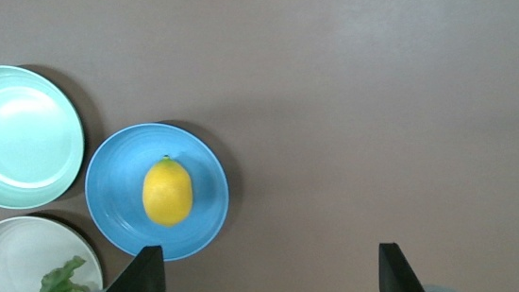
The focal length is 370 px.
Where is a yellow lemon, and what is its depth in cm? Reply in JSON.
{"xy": [168, 192], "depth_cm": 45.4}
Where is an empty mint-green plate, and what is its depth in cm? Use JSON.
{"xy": [31, 136], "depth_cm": 50.6}
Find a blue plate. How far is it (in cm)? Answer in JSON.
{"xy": [110, 190], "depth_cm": 50.3}
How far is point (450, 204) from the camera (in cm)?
51.4
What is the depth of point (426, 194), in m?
0.51
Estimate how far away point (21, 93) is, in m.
0.50
